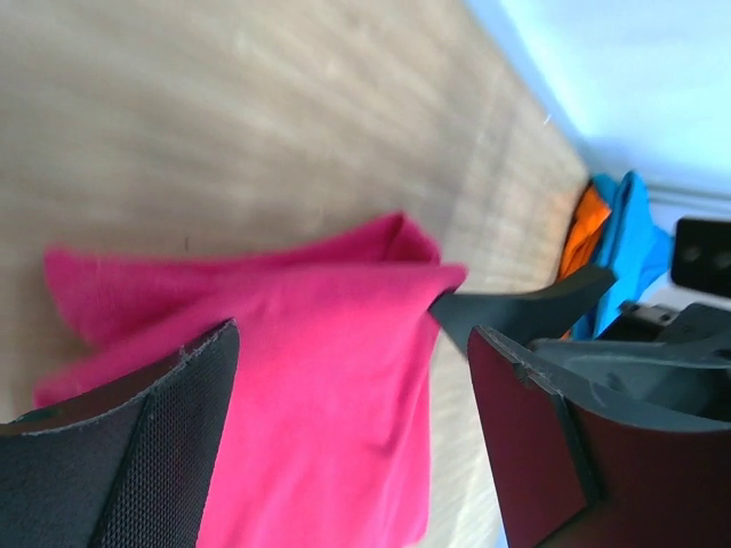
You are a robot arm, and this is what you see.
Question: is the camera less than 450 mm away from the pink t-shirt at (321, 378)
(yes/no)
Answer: Yes

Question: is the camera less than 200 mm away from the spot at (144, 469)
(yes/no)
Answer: Yes

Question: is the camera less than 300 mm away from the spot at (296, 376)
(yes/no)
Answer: Yes

